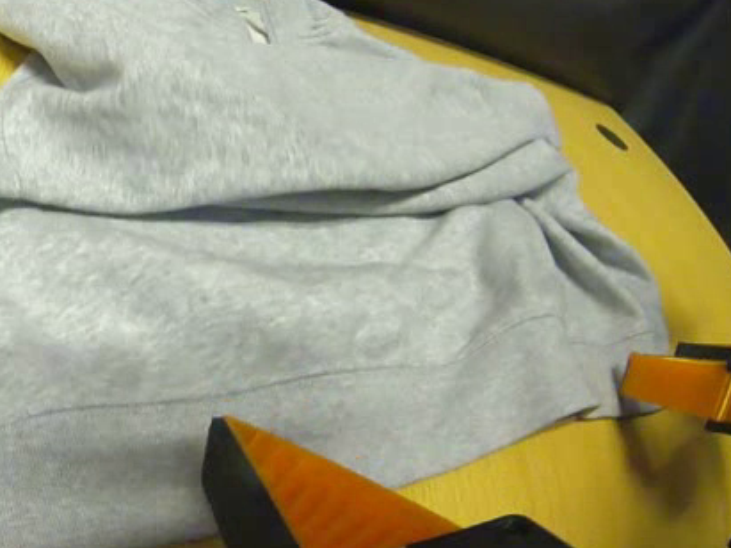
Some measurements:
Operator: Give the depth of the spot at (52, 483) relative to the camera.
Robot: 0.136m.
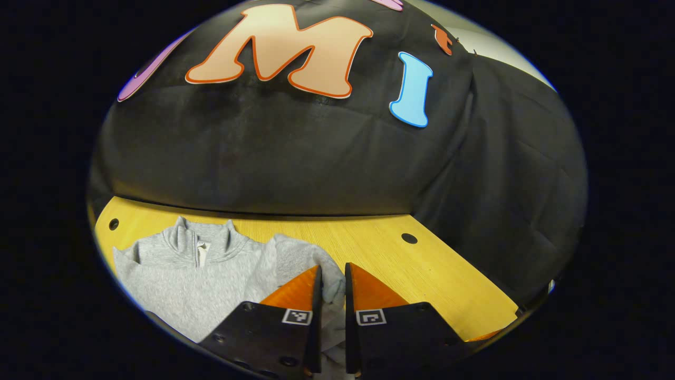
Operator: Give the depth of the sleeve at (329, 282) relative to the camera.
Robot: 0.107m.
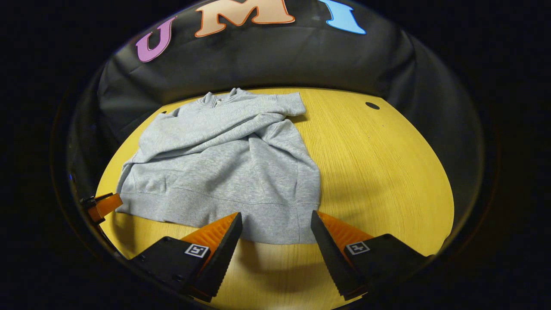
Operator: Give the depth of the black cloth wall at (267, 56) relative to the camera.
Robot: 0.353m.
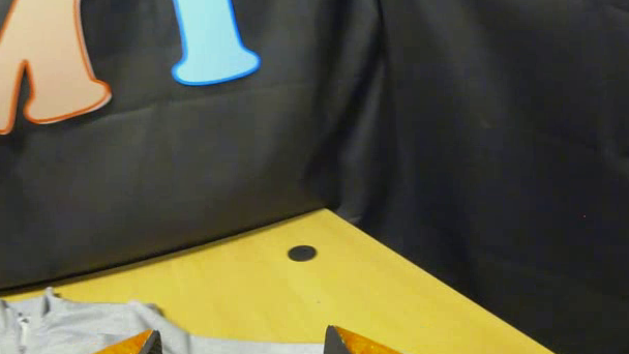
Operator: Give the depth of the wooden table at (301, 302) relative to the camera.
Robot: 0.456m.
